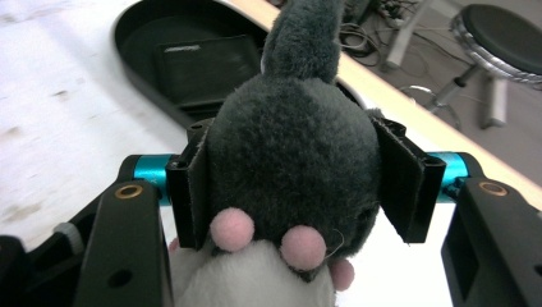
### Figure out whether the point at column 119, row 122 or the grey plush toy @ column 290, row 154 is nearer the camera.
The grey plush toy @ column 290, row 154 is nearer.

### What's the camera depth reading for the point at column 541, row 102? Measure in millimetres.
It's about 1575 millimeters away.

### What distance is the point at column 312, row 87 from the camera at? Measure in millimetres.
Close to 83 millimeters.

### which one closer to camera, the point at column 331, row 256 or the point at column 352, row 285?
The point at column 331, row 256, it seems.

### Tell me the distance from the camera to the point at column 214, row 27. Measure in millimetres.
Maybe 345 millimeters.

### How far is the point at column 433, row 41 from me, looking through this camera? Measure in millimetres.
It's about 1691 millimeters away.

